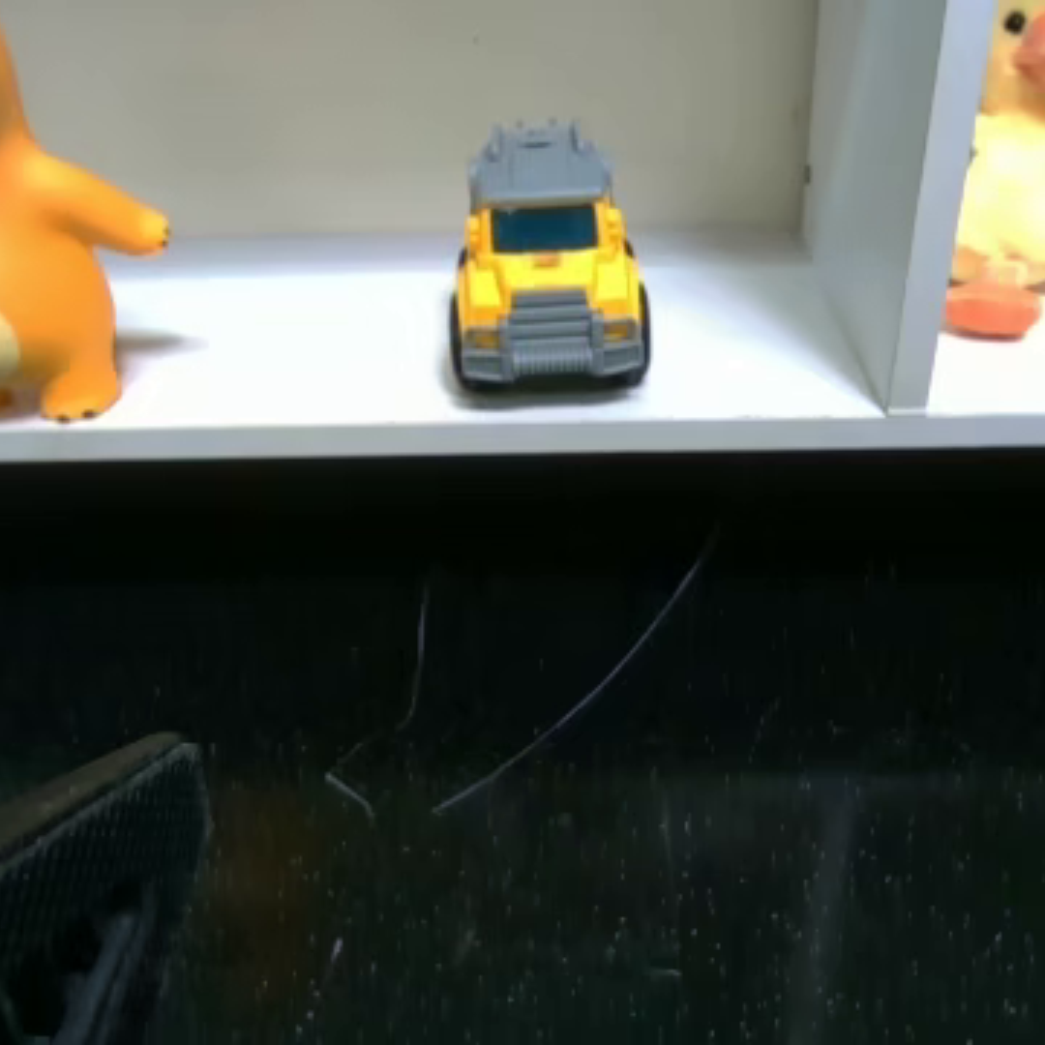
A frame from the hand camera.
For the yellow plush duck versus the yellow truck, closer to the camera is the yellow truck.
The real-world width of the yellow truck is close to 5.4 centimetres.
